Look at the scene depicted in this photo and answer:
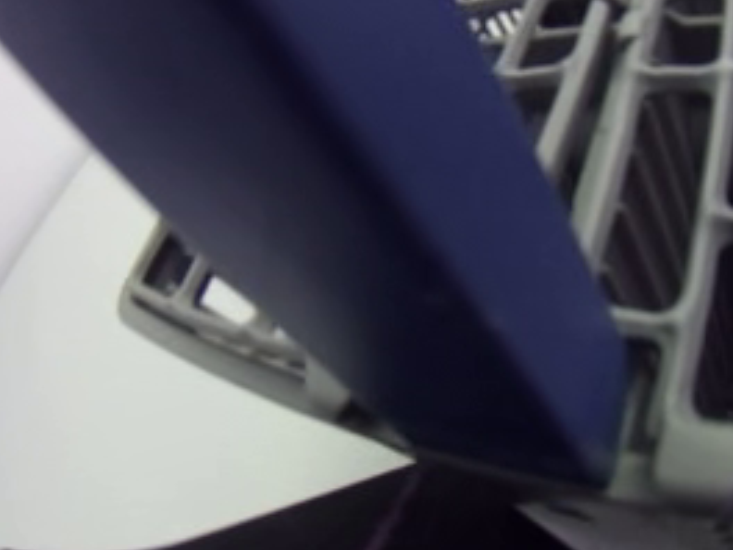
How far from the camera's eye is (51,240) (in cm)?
50.8

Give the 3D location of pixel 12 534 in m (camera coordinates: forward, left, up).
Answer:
(0.321, 0.225, -0.153)

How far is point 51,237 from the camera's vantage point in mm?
511

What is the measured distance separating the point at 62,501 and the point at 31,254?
11.86 inches

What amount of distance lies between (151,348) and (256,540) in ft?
0.909

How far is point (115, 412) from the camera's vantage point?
0.310 metres

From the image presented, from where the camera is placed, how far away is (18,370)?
42.1 centimetres

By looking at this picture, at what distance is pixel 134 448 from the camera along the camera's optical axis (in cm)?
28.5

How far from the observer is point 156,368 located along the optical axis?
305mm

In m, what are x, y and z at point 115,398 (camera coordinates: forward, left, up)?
(0.317, 0.137, -0.064)

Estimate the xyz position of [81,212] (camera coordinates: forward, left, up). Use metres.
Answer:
(0.491, 0.241, 0.054)

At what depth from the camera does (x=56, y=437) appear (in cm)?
33.7

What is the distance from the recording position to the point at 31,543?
11.94 inches

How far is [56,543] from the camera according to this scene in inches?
11.33
